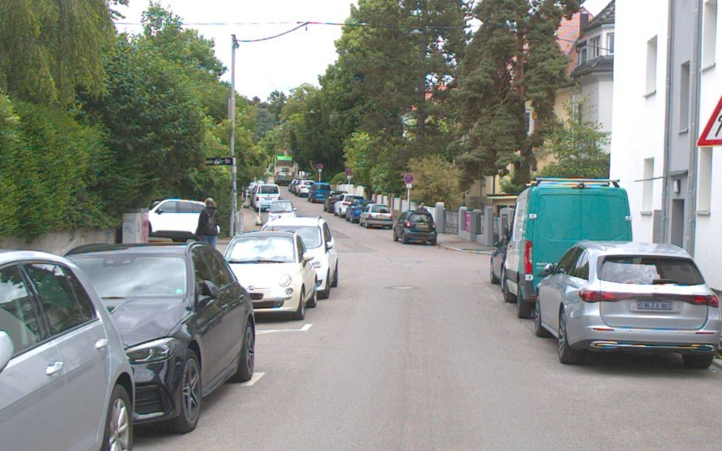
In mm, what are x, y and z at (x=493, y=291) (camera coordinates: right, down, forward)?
(3234, 1521, 24548)

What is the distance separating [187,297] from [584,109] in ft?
121

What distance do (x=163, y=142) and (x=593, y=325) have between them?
592 inches

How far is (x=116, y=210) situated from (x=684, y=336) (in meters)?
15.5

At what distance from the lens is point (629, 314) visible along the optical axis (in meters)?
11.4

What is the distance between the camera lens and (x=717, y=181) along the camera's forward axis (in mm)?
18549

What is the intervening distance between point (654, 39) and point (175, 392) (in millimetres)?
19006

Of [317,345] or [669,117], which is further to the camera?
[669,117]

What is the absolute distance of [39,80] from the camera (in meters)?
18.4

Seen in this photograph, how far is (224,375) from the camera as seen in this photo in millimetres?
9747

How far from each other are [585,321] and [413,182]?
155ft

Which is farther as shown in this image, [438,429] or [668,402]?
[668,402]

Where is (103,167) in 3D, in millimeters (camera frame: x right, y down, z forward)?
(-5448, -1176, 22238)

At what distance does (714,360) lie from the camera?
12.1 m

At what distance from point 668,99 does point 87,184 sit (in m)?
12.5

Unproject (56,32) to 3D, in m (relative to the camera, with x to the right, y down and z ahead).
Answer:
(-5.45, -3.31, 19.00)

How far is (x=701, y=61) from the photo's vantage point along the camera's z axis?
1975cm

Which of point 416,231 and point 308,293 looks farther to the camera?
point 416,231

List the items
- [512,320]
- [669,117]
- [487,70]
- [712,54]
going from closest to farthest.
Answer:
1. [512,320]
2. [712,54]
3. [669,117]
4. [487,70]

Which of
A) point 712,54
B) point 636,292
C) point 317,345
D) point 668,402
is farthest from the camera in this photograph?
point 712,54

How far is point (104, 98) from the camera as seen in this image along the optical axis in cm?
2233

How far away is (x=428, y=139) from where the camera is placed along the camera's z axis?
68064mm

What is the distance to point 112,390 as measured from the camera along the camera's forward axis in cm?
609
